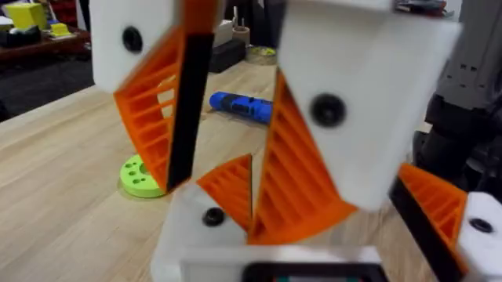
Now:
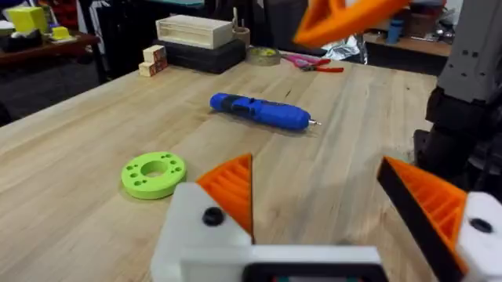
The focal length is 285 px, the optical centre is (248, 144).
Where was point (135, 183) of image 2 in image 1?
[133, 181]
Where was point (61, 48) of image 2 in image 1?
[60, 45]
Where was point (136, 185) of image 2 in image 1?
[135, 183]
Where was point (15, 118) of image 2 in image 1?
[13, 115]
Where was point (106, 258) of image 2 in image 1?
[104, 255]
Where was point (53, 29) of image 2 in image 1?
[52, 25]
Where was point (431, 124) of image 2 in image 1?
[430, 126]
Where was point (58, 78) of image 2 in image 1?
[56, 75]
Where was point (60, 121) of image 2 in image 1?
[58, 118]
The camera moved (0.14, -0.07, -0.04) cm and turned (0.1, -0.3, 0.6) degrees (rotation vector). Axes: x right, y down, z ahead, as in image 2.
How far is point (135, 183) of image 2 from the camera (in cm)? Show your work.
In image 1: (133, 181)
Lens distortion: small
Corrected for the turn = (133, 181) rotated by (-0.1, 0.3, -0.6) degrees = (135, 183)
Disparity in x = 135 − 135 = 0 px, too small to triangulate
Estimated depth ≈ 38.4 cm
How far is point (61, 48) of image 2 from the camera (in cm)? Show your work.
In image 1: (60, 45)
Lens distortion: small
Corrected for the turn = (60, 45) rotated by (-0.1, 0.3, -0.6) degrees = (61, 48)
Disparity in x = 61 − 61 = 0 px, too small to triangulate
Estimated depth ≈ 129.1 cm
